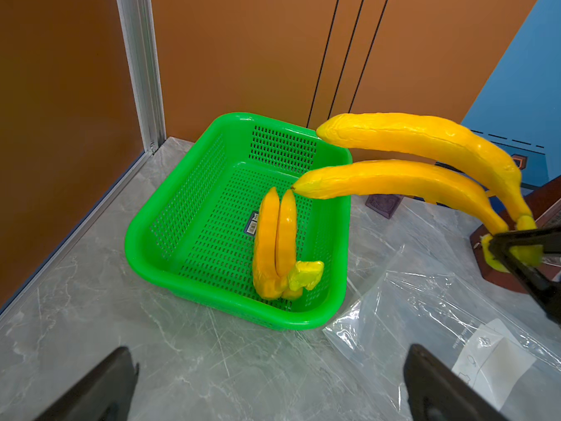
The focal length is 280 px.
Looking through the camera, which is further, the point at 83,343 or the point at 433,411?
the point at 83,343

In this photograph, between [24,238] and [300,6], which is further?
[300,6]

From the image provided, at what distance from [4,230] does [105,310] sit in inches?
6.07

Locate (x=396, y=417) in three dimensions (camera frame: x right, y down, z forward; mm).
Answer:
(133, 223, 334)

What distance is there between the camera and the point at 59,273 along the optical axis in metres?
0.377

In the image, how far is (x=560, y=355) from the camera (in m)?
0.425

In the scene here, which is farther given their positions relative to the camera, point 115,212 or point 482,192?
point 115,212

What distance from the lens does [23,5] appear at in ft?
0.964

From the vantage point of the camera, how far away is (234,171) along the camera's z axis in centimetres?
57.7

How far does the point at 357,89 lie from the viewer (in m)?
0.525

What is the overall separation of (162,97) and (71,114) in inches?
8.79

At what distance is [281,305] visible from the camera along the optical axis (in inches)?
15.67

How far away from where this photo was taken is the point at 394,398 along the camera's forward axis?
1.140 feet

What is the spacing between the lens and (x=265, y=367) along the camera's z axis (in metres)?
0.345

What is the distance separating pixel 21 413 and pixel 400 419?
1.323ft

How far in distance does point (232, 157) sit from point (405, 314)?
40.6 cm

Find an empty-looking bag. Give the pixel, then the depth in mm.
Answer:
(441, 316), 434 mm

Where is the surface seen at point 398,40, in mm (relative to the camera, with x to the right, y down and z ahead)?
(194, -265, 463)
